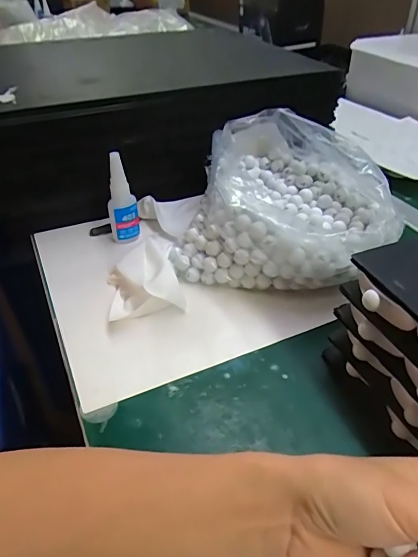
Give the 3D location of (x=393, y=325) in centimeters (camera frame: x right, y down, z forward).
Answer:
(12.9, 3.3, 29.9)

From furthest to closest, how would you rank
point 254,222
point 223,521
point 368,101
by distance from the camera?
1. point 368,101
2. point 254,222
3. point 223,521

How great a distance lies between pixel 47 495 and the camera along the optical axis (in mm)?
245

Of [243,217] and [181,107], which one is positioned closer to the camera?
[243,217]

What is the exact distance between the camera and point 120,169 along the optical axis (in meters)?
0.488

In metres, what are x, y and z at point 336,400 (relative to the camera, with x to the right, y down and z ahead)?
(0.106, 0.102, 0.356)

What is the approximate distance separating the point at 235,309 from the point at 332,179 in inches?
8.58

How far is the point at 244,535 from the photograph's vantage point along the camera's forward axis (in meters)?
0.224

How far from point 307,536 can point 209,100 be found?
1.628ft

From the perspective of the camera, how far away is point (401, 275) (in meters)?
0.304

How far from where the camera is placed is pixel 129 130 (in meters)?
0.533

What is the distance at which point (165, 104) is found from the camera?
21.04 inches

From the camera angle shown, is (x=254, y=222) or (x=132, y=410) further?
(x=254, y=222)

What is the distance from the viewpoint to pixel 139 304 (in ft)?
1.391

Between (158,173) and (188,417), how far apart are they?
13.15 inches

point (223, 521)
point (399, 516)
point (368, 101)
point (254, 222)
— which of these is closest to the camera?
point (399, 516)

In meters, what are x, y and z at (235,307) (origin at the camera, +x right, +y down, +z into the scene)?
(0.028, 0.030, 0.443)

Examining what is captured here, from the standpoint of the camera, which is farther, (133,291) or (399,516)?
(133,291)

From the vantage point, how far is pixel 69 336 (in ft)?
1.375

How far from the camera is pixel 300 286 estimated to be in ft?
1.473

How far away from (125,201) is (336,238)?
0.826ft

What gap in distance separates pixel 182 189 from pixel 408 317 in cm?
37.1

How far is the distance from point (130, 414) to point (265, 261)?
192 mm
